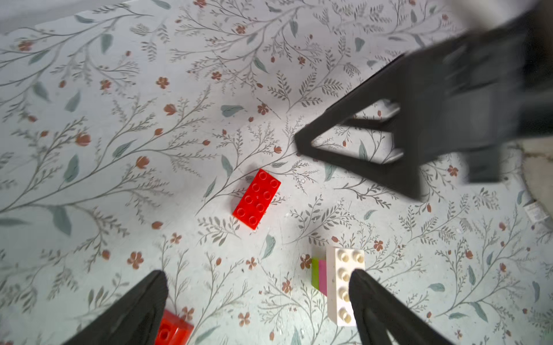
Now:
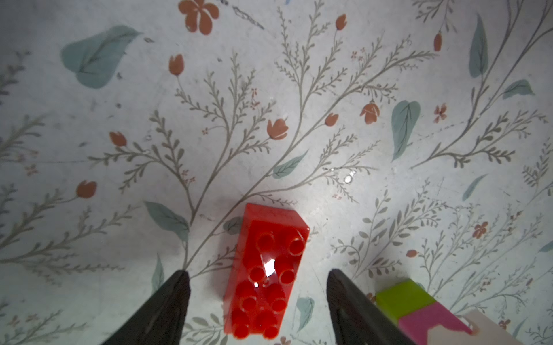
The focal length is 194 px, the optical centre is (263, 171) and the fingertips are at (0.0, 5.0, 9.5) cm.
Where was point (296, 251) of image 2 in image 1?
[274, 191]
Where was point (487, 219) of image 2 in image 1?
[382, 239]
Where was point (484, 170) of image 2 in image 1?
[375, 207]
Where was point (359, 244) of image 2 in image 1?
[305, 217]
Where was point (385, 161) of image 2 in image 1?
[321, 180]
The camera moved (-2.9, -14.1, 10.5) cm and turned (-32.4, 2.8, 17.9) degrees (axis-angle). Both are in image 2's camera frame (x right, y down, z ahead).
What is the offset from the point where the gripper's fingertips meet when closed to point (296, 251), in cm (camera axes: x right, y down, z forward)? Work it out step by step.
In image 1: (274, 191)
Lens distortion: small
Without the rotation = (274, 191) rotated by (32.4, -2.8, -17.9) degrees = (253, 73)
Disparity in y = 73 - 251 = -178 px
Pixels from centre = 73 - 171 = -98 px
Depth = (focal length × move down - pixels from centre × move ahead) / disparity = (194 × (-14.1) - (-98) × 10.5) / (-178) = (-2735.4 - (-1029)) / (-178) = -1706.4 / (-178) = 9.6 cm
Right of the camera ≈ 1.6 cm
Down from the camera ≈ 3.7 cm
From the fingertips = (right, down, depth) - fingertips = (1.6, 3.7, 9.6) - (0.0, 5.0, 9.5) = (1.6, -1.3, 0.1) cm
Between the fingers? maybe
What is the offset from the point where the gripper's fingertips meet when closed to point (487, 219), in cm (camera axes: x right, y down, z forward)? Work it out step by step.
In image 1: (382, 239)
Lens distortion: small
Without the rotation = (382, 239) rotated by (32.4, -2.8, -17.9) degrees = (369, 89)
Disparity in y = 89 - 219 = -130 px
Pixels from centre = 89 - 171 = -82 px
Depth = (focal length × move down - pixels from centre × move ahead) / disparity = (194 × (-14.1) - (-82) × 10.5) / (-130) = (-2735.4 - (-861)) / (-130) = -1874.4 / (-130) = 14.4 cm
Right of the camera ≈ 16.7 cm
Down from the camera ≈ 3.4 cm
From the fingertips = (right, down, depth) - fingertips = (16.7, 3.4, 14.4) - (0.0, 5.0, 9.5) = (16.7, -1.6, 4.9) cm
Between the fingers? no
